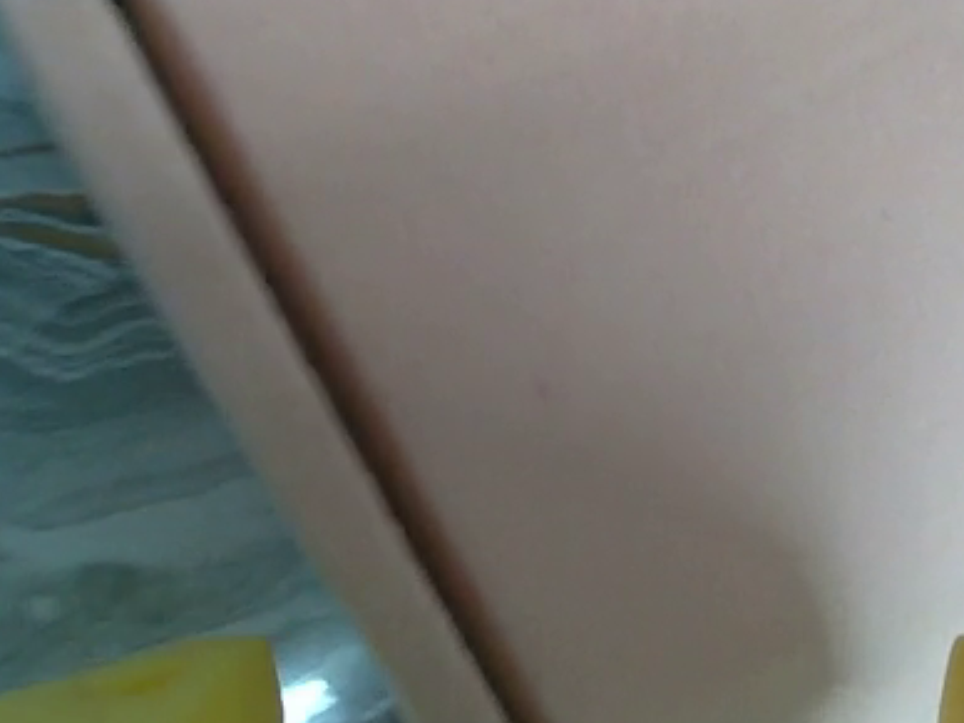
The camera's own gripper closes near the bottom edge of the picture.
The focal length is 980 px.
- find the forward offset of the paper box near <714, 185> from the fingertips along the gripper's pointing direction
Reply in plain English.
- Projected onto the approach axis, the distance from the fingertips to the paper box near <714, 185> comes to 0.015 metres.
